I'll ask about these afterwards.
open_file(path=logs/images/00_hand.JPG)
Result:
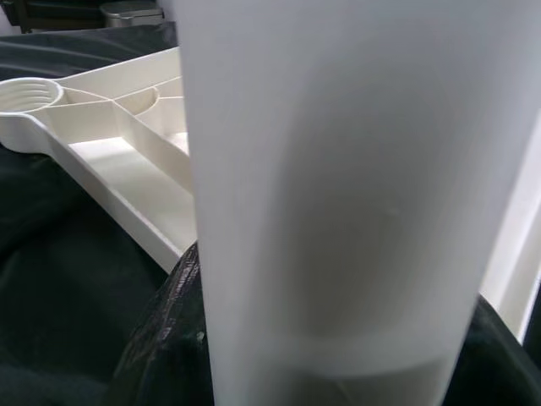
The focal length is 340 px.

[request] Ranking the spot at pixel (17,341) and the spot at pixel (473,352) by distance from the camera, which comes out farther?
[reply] The spot at pixel (17,341)
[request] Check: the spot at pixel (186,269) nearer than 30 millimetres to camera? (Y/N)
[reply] N
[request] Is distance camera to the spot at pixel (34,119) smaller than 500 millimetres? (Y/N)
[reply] Y
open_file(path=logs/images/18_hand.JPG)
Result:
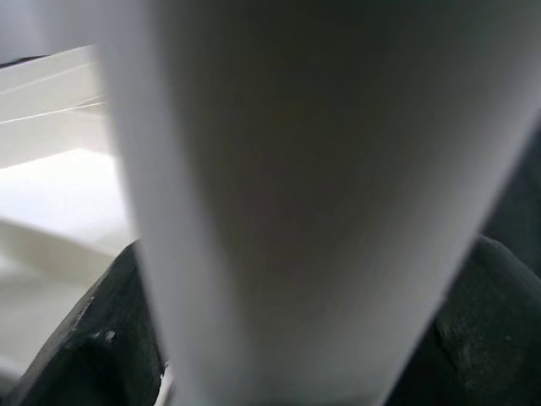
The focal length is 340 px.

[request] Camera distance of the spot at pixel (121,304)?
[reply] 63 millimetres
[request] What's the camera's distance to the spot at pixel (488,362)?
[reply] 65 millimetres
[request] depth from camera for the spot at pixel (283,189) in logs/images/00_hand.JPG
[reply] 51 millimetres
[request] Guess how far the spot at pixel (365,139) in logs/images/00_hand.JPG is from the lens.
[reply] 49 millimetres
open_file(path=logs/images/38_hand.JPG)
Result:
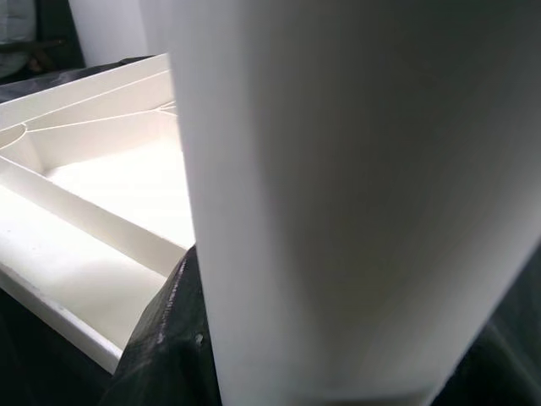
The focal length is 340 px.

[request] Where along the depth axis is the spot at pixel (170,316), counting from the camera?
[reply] 60 millimetres
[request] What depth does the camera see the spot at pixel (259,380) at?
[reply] 58 millimetres
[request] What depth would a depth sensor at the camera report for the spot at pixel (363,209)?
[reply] 50 millimetres
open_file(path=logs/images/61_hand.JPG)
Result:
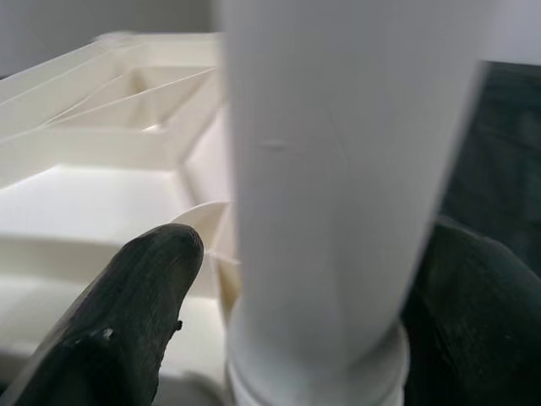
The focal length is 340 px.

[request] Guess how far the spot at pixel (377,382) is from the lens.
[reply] 64 millimetres
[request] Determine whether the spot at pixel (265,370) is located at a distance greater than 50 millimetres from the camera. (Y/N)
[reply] Y
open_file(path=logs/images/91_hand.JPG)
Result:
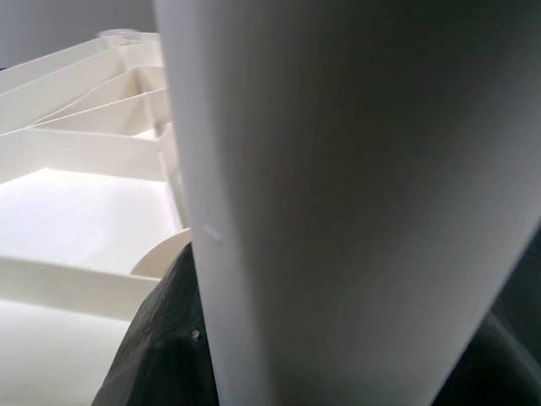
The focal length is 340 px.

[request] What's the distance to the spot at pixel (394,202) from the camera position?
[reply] 49 millimetres
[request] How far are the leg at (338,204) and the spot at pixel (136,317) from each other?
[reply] 45 millimetres
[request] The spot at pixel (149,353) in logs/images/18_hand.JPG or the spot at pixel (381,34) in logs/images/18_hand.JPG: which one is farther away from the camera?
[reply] The spot at pixel (149,353) in logs/images/18_hand.JPG
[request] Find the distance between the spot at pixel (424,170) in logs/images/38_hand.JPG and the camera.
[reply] 48 millimetres
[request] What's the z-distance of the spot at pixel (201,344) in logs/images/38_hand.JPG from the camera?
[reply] 58 millimetres
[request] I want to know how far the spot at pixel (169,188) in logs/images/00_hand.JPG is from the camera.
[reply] 244 millimetres
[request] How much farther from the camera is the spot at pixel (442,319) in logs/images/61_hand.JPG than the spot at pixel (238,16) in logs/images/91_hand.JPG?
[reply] 23 millimetres
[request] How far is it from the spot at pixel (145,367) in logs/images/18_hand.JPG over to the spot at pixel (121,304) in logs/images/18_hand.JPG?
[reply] 14 millimetres
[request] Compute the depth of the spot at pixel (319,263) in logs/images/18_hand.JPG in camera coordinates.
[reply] 54 millimetres
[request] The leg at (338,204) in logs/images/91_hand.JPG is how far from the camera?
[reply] 49 millimetres
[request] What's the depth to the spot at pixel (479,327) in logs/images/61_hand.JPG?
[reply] 62 millimetres
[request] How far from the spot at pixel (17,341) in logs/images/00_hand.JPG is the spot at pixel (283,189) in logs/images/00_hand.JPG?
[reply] 170 millimetres
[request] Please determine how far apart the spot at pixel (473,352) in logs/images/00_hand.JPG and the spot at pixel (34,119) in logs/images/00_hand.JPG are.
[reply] 285 millimetres
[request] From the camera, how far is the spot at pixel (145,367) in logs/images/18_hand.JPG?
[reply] 67 millimetres
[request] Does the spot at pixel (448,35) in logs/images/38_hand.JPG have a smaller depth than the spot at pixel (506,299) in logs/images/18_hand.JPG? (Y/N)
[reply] Y
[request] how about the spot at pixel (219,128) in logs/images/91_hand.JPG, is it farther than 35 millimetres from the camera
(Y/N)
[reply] Y
